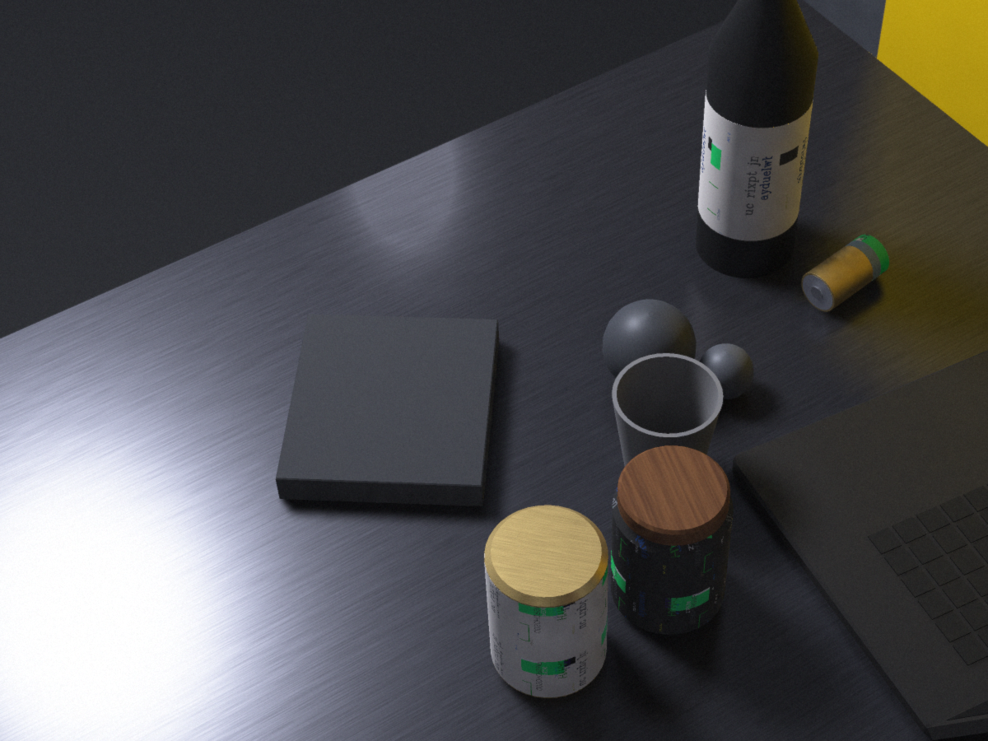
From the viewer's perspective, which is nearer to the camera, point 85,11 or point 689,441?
point 689,441

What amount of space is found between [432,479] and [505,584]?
6.97 inches

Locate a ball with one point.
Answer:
[646, 333]

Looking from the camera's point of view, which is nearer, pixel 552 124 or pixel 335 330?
pixel 335 330

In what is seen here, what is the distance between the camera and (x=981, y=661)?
1098 mm

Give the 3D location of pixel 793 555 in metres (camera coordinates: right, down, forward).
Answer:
(0.199, 0.123, 1.168)

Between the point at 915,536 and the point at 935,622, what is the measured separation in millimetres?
68

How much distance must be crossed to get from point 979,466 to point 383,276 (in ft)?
1.53

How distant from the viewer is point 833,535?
45.90 inches

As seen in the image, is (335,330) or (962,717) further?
(335,330)

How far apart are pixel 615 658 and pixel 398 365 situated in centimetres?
27.6

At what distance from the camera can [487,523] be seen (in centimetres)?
119.8

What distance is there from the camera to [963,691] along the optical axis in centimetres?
108.5

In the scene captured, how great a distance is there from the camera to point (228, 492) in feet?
4.01

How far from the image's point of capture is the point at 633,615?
112.6cm

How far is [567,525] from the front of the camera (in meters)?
1.06

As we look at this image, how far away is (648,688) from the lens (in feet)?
3.63

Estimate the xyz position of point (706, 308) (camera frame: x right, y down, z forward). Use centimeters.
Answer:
(15.9, -4.7, 132.3)
